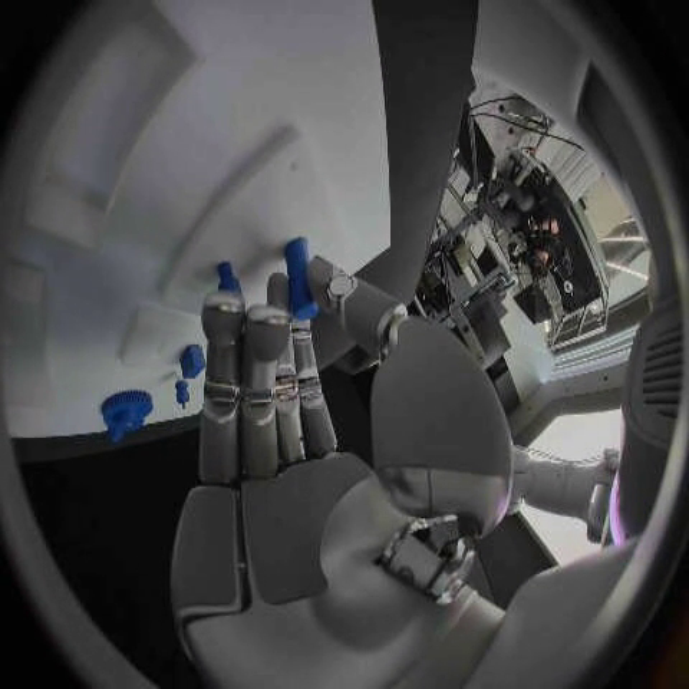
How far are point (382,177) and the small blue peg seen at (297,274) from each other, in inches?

3.2 inches

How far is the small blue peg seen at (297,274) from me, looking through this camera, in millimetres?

113 millimetres

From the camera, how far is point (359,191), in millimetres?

118 millimetres

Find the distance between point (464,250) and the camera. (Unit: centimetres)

106.5 centimetres

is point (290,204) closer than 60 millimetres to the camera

no

